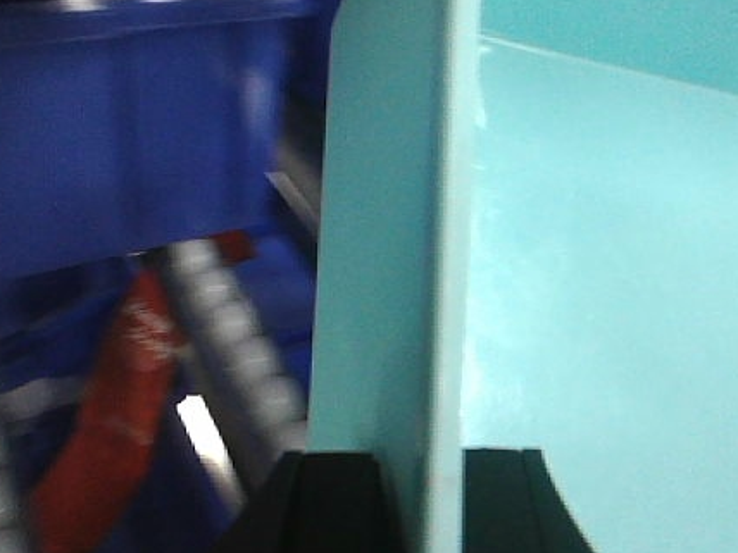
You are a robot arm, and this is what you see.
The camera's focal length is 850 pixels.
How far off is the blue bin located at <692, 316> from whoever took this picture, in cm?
22.0 centimeters
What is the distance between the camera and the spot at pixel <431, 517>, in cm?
8.8 centimeters
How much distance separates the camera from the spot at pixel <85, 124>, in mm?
482 millimeters
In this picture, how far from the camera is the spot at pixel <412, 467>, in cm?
9.9 centimeters
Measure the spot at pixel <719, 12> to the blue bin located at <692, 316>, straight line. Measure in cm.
8.1 centimeters
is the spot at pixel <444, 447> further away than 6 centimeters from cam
yes
